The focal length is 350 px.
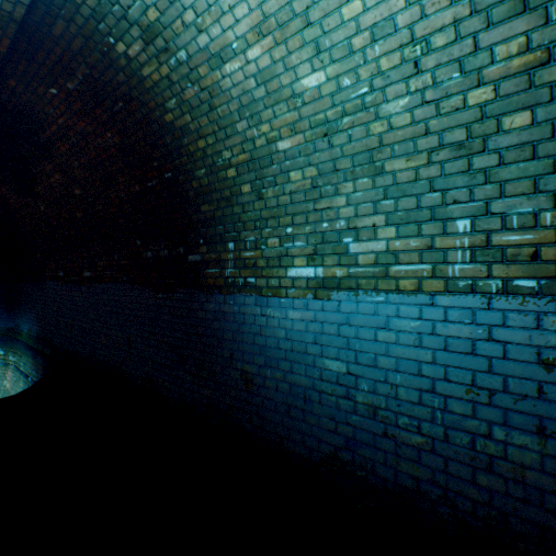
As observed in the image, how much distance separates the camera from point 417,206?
2403mm

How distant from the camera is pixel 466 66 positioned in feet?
6.70

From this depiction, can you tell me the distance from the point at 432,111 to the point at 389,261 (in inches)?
39.4

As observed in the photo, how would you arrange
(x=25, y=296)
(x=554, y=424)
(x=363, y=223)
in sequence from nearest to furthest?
1. (x=554, y=424)
2. (x=363, y=223)
3. (x=25, y=296)

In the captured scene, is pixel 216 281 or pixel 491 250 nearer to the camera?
pixel 491 250

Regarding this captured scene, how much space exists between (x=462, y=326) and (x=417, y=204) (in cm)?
83

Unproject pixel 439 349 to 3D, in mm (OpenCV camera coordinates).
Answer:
(1024, 451, 2324)

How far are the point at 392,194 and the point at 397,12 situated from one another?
1.09m

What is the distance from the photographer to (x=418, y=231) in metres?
2.41

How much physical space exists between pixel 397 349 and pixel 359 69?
6.37 ft

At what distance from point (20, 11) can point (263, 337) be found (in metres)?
3.71

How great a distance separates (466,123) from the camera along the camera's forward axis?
7.02 feet

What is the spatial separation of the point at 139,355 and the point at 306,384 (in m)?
2.91

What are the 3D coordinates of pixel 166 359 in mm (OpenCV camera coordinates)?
(-1436, 1026, 4439)

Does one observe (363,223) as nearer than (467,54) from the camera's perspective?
No

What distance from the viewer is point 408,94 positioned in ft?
7.47

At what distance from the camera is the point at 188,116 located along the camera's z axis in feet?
11.5

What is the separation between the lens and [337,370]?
281 centimetres

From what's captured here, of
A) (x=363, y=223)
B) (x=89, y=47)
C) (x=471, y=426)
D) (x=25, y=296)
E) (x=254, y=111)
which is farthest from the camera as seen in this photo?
(x=25, y=296)

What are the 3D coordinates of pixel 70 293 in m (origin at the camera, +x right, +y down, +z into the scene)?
(-4.22, 0.30, 6.91)

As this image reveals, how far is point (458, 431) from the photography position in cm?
223

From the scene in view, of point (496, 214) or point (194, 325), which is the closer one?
point (496, 214)

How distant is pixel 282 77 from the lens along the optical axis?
8.90 ft
